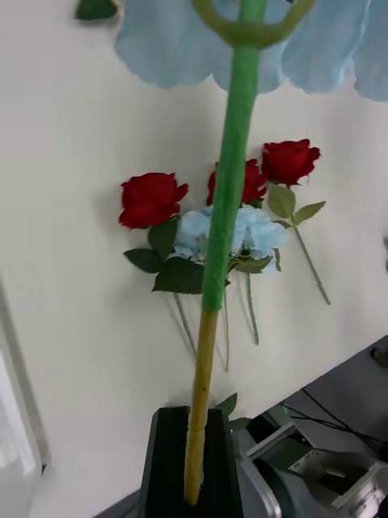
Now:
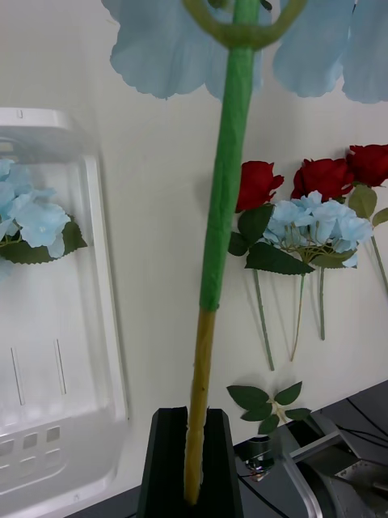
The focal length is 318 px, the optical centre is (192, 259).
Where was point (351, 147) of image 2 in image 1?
[265, 145]
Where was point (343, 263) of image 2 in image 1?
[262, 270]
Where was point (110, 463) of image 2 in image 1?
out of view
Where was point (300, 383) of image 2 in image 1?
[235, 394]
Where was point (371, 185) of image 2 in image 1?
[288, 184]
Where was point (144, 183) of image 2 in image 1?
[31, 207]
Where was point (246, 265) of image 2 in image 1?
[154, 287]
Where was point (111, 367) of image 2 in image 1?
[11, 418]
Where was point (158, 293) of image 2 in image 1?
[64, 325]
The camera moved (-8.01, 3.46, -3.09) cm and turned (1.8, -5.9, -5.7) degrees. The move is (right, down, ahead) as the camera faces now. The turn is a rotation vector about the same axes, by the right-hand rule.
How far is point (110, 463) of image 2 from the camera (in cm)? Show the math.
In image 1: out of view, so can't triangulate
Depth by eye ~ 33.6 cm
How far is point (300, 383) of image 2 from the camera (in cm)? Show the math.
In image 1: (235, 394)
Lens distortion: small
Corrected for the turn = (235, 394) rotated by (-1.8, 5.9, 5.7) degrees = (255, 414)
Disparity in x = 255 - 300 = -45 px
Pixels from centre = 255 - 192 = 63 px
Depth = (focal length * move right - pixels from centre * move ahead) / disparity = (318 * (-8.01) - 63 * (-3.09)) / (-45) = (-2547.18 - (-194.67)) / (-45) = -2352.51 / (-45) = 52.3 cm
